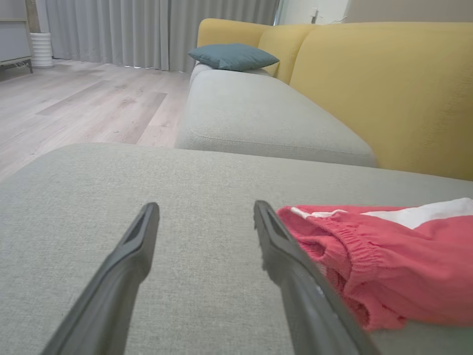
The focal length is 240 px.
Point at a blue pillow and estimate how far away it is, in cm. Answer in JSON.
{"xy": [232, 55], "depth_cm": 157.0}
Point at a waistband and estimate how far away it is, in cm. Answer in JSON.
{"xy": [333, 246], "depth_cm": 18.4}
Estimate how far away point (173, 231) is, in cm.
25.9
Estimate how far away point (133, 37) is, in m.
3.281
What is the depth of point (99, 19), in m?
3.166
